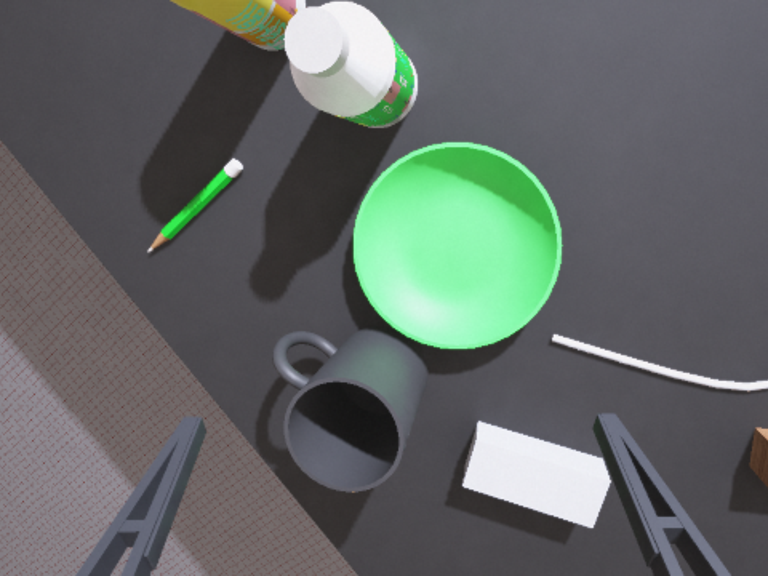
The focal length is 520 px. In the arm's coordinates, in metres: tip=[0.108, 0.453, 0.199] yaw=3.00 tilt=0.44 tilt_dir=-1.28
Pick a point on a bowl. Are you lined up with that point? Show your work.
Bowl: at (456, 245)
Going straight down, the gripper lands at: (466, 257)
Offset right in the picture ≈ -0.008 m
Offset up in the picture ≈ 0.009 m
Picture right, in the arm's axes = (cos(yaw), sin(yaw)) = (cos(3.00), sin(3.00)) = (-0.990, 0.141)
Picture up, in the arm's axes = (-sin(yaw), cos(yaw)) = (-0.141, -0.990)
Move = offset right · picture right + offset up · picture up = -0.008 · (-0.990, 0.141) + 0.009 · (-0.141, -0.990) = (0.007, -0.010) m
Target = tip + move = (0.108, 0.453) + (0.007, -0.010) = (0.115, 0.443) m
Length of the move = √(0.007² + (-0.010)²) = 0.012 m
Lined up (within 0.02 m)? 0.012 < 0.02, so yes
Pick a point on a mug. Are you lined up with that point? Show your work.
Mug: at (349, 416)
Going straight down, the gripper lands at: (466, 257)
Offset right in the picture ≈ -0.092 m
Offset up in the picture ≈ -0.129 m
Picture right, in the arm's axes = (cos(yaw), sin(yaw)) = (cos(3.00), sin(3.00)) = (-0.990, 0.141)
Picture up, in the arm's axes = (-sin(yaw), cos(yaw)) = (-0.141, -0.990)
Move = offset right · picture right + offset up · picture up = -0.092 · (-0.990, 0.141) + (-0.129) · (-0.141, -0.990) = (0.109, 0.115) m
Target = tip + move = (0.108, 0.453) + (0.109, 0.115) = (0.217, 0.568) m
Length of the move = √(0.109² + 0.115²) = 0.158 m
Lined up (within 0.02 m)? 0.158 ≥ 0.02, so no
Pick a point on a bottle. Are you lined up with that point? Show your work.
Bottle: at (349, 64)
Going straight down, the gripper lands at: (466, 257)
Offset right in the picture ≈ -0.055 m
Offset up in the picture ≈ 0.119 m
Picture right, in the arm's axes = (cos(yaw), sin(yaw)) = (cos(3.00), sin(3.00)) = (-0.990, 0.141)
Picture up, in the arm's axes = (-sin(yaw), cos(yaw)) = (-0.141, -0.990)
Move = offset right · picture right + offset up · picture up = -0.055 · (-0.990, 0.141) + 0.119 · (-0.141, -0.990) = (0.038, -0.126) m
Target = tip + move = (0.108, 0.453) + (0.038, -0.126) = (0.146, 0.327) m
Length of the move = √(0.038² + (-0.126)²) = 0.132 m
Lined up (within 0.02 m)? 0.132 ≥ 0.02, so no
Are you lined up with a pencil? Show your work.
Pencil: at (197, 202)
Going straight down, the gripper lands at: (466, 257)
Offset right in the picture ≈ -0.220 m
Offset up in the picture ≈ 0.043 m
Picture right, in the arm's axes = (cos(yaw), sin(yaw)) = (cos(3.00), sin(3.00)) = (-0.990, 0.141)
Picture up, in the arm's axes = (-sin(yaw), cos(yaw)) = (-0.141, -0.990)
Move = offset right · picture right + offset up · picture up = -0.220 · (-0.990, 0.141) + 0.043 · (-0.141, -0.990) = (0.212, -0.074) m
Target = tip + move = (0.108, 0.453) + (0.212, -0.074) = (0.320, 0.379) m
Length of the move = √(0.212² + (-0.074)²) = 0.225 m
Lined up (within 0.02 m)? 0.225 ≥ 0.02, so no
